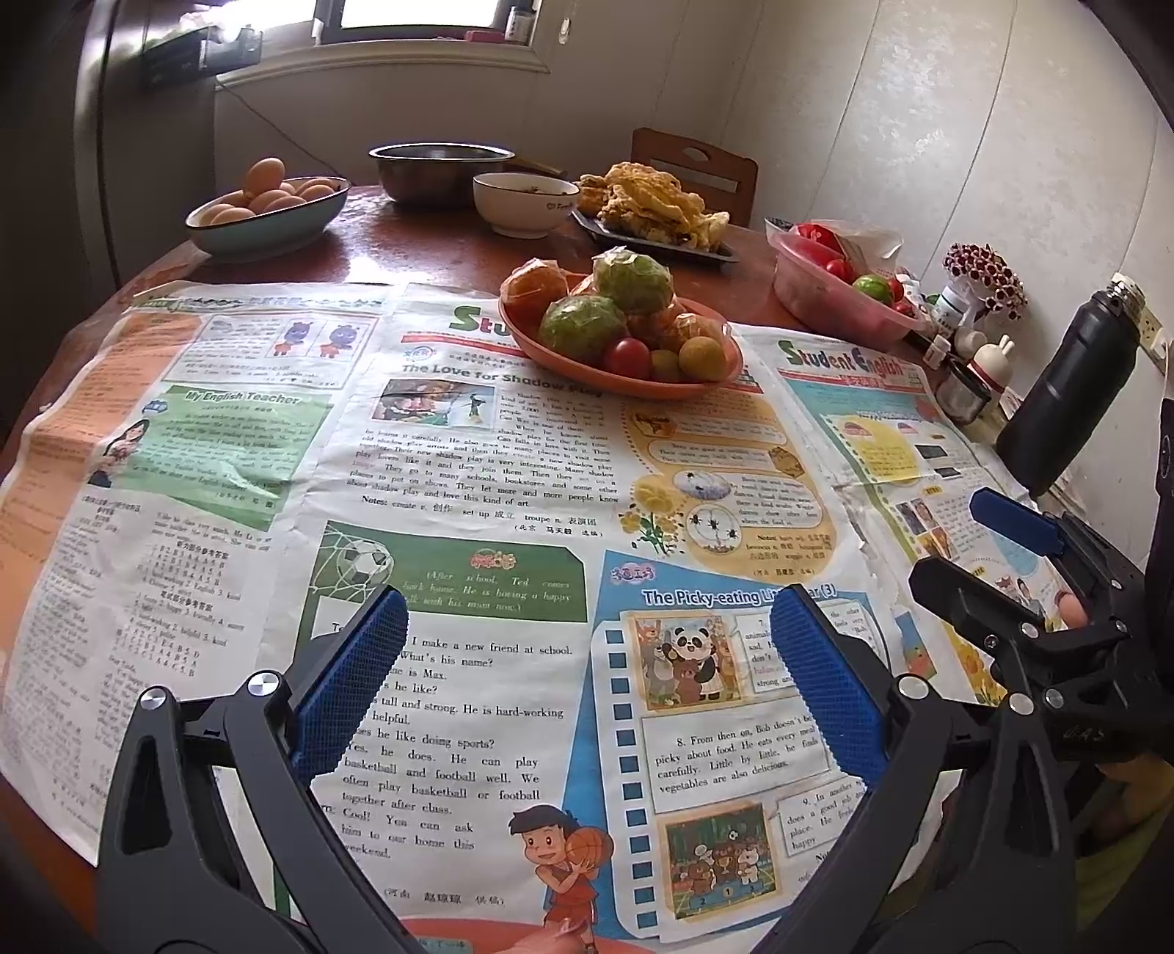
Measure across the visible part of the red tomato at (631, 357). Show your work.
True size ≈ 2.6 cm
Opposite edges: (605, 353), (651, 360)
Size in pixels = √((651 - 605)² + (360 - 353)²) = 47 px
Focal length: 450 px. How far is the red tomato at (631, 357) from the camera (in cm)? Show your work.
Distance from the camera = focal length × true size / size in pixels = 450 × 2.6 / 47 = 24.9 cm
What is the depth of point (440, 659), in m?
0.137
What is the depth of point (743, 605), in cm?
17.9
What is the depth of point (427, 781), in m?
0.107
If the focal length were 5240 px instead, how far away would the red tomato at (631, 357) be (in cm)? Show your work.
Distance from the camera = focal length × true size / size in pixels = 5240 × 2.6 / 47 = 289.9 cm
